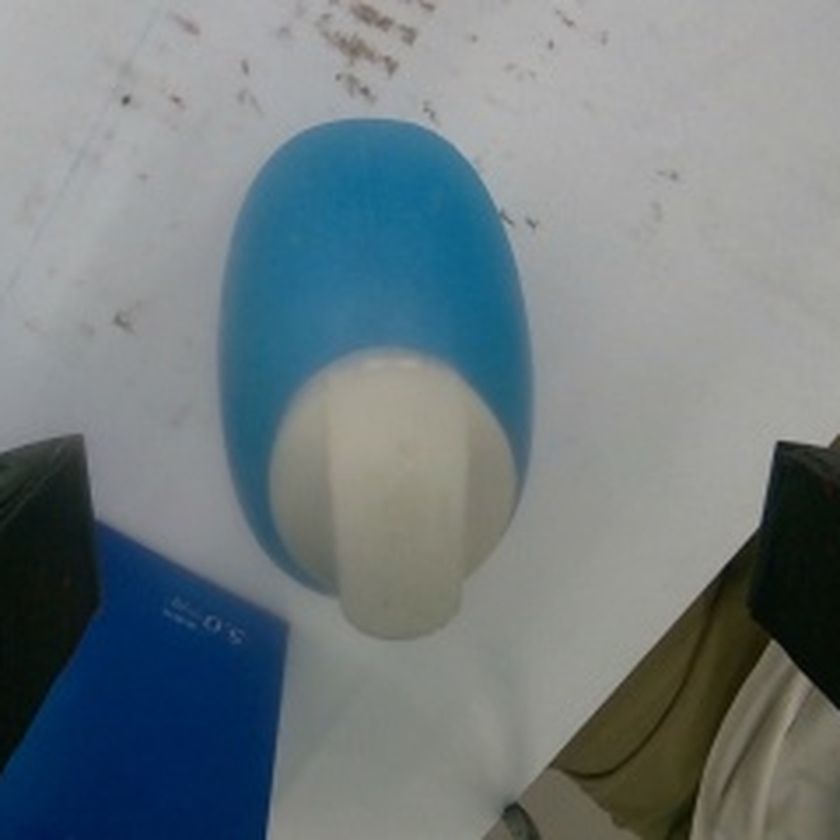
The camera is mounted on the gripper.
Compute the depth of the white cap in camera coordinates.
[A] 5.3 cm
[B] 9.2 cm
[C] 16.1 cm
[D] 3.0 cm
[B] 9.2 cm
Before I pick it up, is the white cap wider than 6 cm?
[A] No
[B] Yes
[A] No
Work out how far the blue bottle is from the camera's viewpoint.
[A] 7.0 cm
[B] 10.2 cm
[B] 10.2 cm
